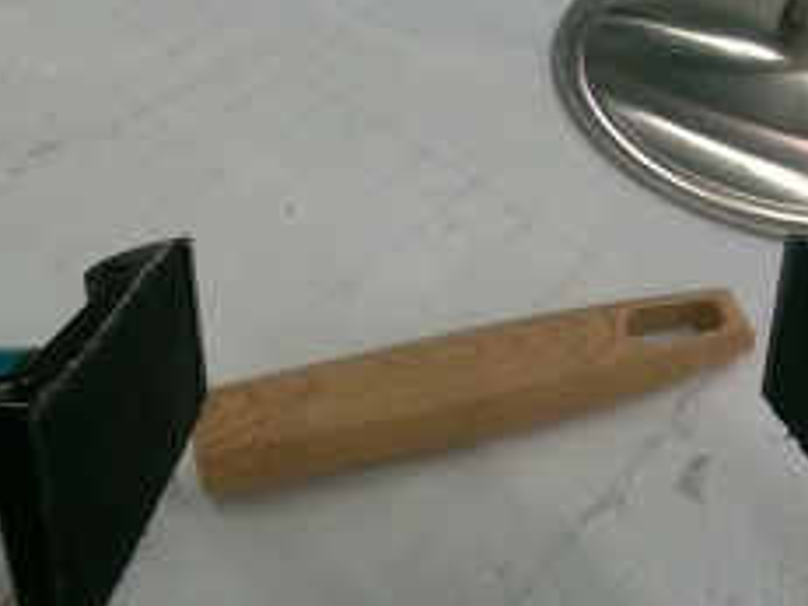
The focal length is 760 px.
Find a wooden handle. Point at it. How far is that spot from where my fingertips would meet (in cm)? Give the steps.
Where the fingertips would meet: pixel (464, 295), depth ~ 11.2 cm
Wooden handle: pixel (417, 397), depth ~ 14.8 cm
Ahead = object depth - fingertip depth = 14.8 - 11.2 = 3.6 cm
Right of the fingertips ~ -0.6 cm
Down from the fingertips ~ 2.2 cm
Straight-line distance = sqrt(ahead**2 + right**2 + down**2) = sqrt(3.6**2 + (-0.6)**2 + 2.2**2) = 4.3 cm
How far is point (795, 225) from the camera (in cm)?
18.9
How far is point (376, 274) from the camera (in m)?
0.189
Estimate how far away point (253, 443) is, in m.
0.143
